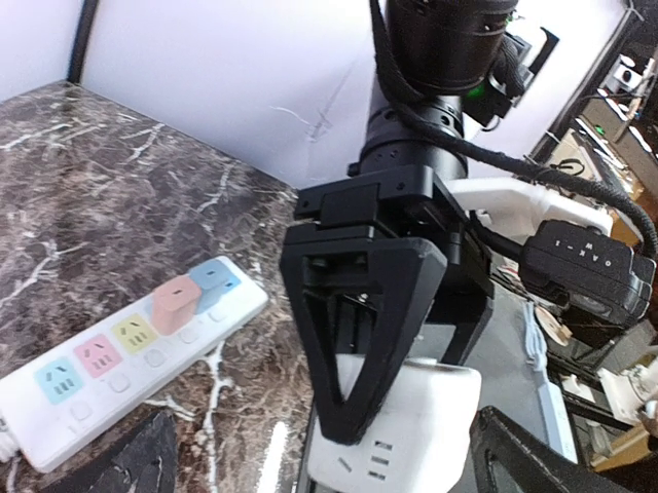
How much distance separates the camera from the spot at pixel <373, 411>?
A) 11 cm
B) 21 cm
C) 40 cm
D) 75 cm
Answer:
A)
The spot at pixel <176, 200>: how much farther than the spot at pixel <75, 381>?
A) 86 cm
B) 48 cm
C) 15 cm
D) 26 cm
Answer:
D)
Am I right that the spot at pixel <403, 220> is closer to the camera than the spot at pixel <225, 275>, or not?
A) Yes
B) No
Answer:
A)
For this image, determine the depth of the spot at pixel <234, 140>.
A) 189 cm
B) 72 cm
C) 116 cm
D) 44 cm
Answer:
B)
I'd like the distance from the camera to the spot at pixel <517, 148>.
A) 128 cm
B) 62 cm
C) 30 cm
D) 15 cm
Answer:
B)
